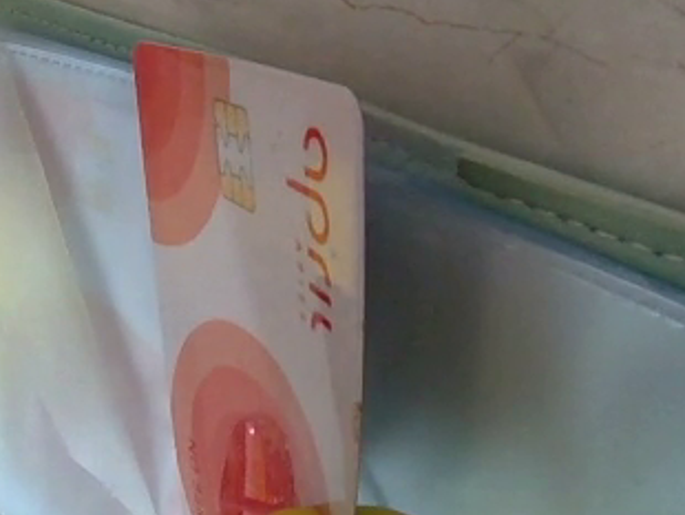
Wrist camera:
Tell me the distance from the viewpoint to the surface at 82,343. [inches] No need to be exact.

about 5 inches

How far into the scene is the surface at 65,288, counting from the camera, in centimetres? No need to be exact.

about 14 centimetres

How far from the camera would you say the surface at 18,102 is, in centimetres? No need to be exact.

about 13 centimetres

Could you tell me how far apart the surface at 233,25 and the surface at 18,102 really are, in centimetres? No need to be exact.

about 4 centimetres

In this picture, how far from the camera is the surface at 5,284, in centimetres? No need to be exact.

about 14 centimetres

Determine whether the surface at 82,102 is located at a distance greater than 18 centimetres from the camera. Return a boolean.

false

